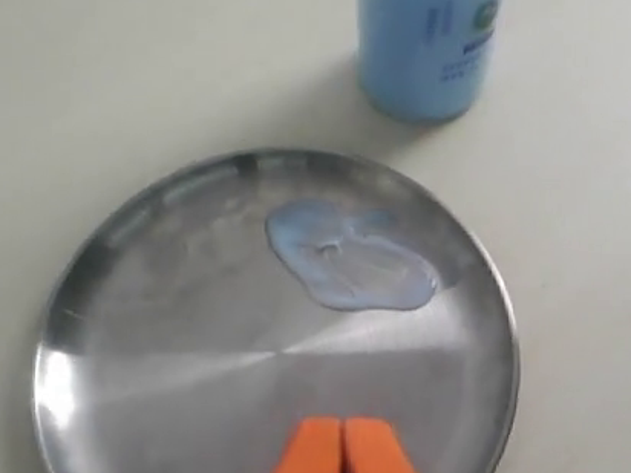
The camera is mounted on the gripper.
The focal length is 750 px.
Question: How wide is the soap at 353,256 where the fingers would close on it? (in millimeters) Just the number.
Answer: 87

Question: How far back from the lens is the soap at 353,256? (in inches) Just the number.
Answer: 17.6

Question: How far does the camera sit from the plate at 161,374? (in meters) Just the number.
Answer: 0.418

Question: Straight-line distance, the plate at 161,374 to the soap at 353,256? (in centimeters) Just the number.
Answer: 12.9

